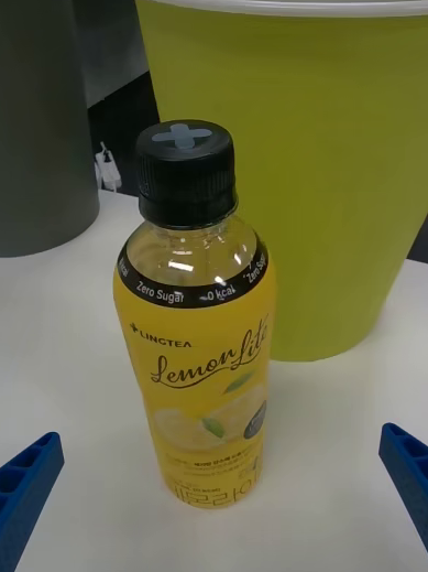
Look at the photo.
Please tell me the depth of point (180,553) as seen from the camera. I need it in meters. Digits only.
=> 0.227
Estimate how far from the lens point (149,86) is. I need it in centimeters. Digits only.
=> 299.7
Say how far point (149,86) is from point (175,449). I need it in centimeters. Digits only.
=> 316.3
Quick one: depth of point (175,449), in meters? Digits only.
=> 0.197
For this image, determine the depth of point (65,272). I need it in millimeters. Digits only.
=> 415
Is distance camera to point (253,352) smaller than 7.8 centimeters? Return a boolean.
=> False
